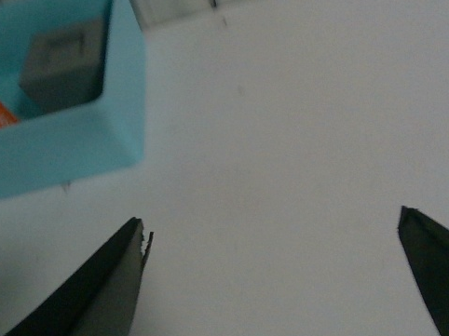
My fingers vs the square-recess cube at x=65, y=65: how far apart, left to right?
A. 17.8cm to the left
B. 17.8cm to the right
A.
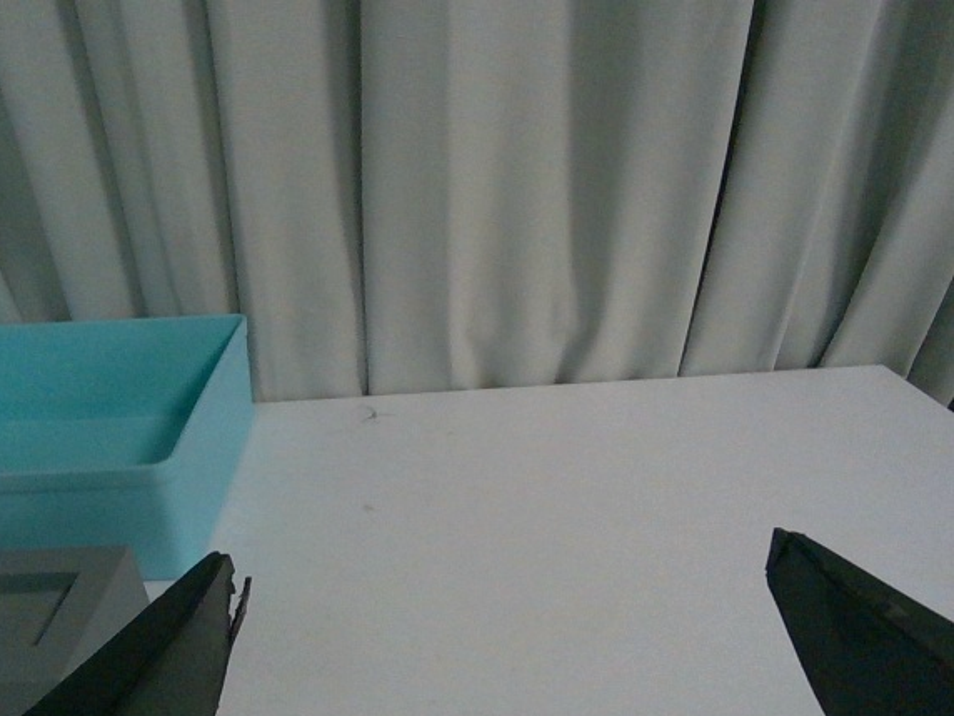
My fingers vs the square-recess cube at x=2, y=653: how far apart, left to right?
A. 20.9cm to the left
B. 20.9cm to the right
A.
